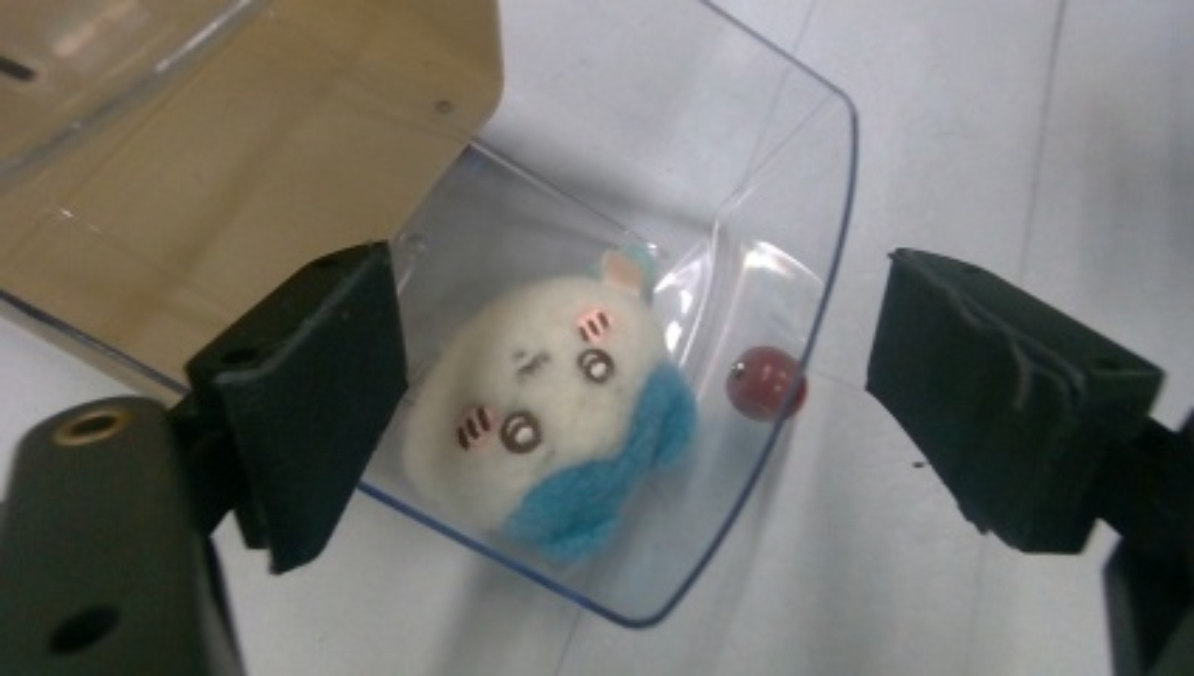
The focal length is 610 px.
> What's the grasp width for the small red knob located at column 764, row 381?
~0.017 meters.
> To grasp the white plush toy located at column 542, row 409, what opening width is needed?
~0.063 meters.
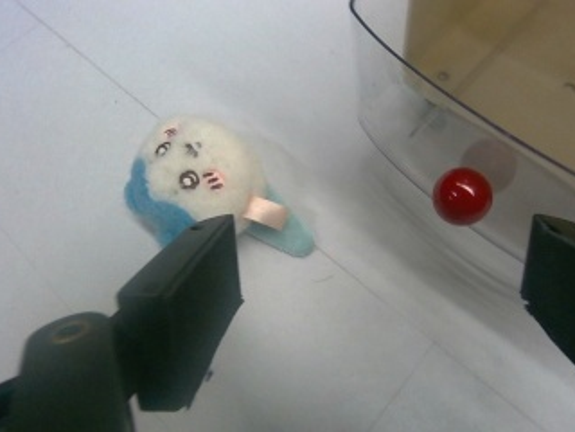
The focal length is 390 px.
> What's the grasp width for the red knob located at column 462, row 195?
~0.018 meters.
